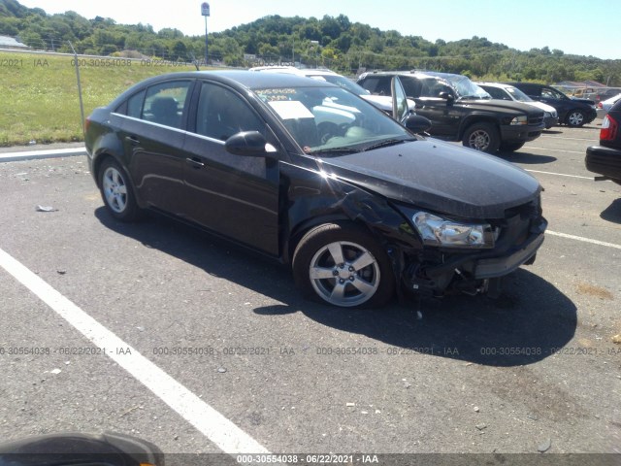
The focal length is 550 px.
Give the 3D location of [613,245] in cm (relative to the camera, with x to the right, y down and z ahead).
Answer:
(315, 13, 568)

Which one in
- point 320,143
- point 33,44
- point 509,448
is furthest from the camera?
point 33,44

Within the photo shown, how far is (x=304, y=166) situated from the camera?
404 centimetres

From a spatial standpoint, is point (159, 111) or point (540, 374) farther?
point (159, 111)

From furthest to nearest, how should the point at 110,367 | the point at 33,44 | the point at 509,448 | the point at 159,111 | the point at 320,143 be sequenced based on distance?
the point at 33,44 > the point at 159,111 > the point at 320,143 > the point at 110,367 > the point at 509,448

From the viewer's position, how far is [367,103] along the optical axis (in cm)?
534

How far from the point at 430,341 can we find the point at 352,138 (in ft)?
6.04

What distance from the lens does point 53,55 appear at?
33125 millimetres

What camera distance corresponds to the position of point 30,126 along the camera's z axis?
478 inches

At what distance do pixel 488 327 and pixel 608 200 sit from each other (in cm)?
504

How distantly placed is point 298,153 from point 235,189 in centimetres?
63

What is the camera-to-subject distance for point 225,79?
4.72 meters

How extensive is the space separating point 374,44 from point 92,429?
172ft

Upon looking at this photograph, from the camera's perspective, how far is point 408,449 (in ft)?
8.59

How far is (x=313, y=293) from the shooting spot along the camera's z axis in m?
4.06

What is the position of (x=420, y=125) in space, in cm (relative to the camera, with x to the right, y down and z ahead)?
(111, -108, 552)

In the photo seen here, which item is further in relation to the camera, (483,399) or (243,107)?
(243,107)

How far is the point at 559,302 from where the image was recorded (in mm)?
4258

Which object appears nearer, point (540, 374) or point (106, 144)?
point (540, 374)

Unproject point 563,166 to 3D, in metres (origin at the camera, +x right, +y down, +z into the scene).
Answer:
(4.96, -1.30, 10.73)

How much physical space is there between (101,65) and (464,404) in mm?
32638

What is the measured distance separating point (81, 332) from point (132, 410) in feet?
3.29

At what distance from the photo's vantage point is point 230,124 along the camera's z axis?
15.0ft
